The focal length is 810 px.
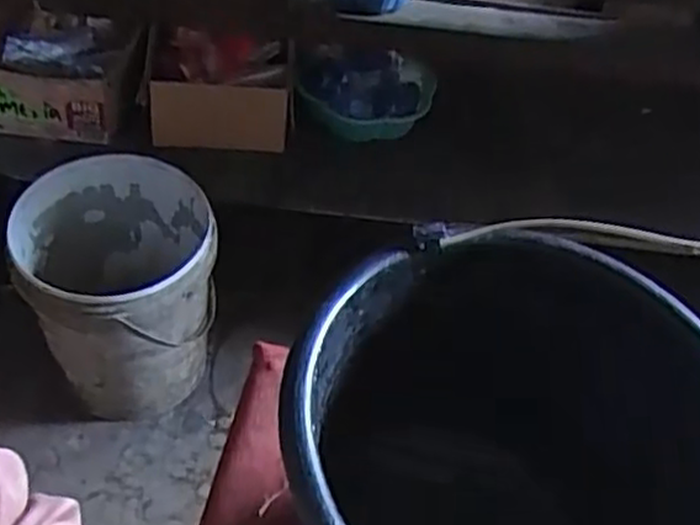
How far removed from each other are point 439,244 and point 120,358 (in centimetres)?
86.1

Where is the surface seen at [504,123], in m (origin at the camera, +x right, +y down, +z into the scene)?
(0.267, -0.240, 1.408)

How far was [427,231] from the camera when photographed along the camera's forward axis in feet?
1.687

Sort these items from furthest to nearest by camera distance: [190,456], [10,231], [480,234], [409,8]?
[409,8] > [190,456] > [10,231] > [480,234]

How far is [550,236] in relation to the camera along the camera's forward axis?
0.526 meters

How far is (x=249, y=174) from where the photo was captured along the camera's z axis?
143.5 cm

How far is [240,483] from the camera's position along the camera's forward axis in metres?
0.639

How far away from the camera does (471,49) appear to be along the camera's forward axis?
1302 millimetres

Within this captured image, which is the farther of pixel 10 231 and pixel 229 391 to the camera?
pixel 229 391

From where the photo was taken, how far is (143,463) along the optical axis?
1357mm

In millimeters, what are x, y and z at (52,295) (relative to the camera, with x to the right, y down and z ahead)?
(-421, 46, 1130)

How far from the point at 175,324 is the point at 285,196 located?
1.144 feet

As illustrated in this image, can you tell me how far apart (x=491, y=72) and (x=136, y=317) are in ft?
2.250

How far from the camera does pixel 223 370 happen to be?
1.509 metres

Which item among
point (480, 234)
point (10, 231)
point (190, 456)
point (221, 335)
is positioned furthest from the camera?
point (221, 335)

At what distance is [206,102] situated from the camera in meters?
1.384

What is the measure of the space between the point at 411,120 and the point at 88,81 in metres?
0.557

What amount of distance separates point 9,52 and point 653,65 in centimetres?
104.6

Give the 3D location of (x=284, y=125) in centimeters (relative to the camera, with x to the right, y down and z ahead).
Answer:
(-11.7, -24.4, 143.1)

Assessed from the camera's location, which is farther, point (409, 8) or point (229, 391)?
point (409, 8)

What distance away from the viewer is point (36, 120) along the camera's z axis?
134.1cm

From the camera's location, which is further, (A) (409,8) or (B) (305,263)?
(A) (409,8)

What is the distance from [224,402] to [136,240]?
32.7cm
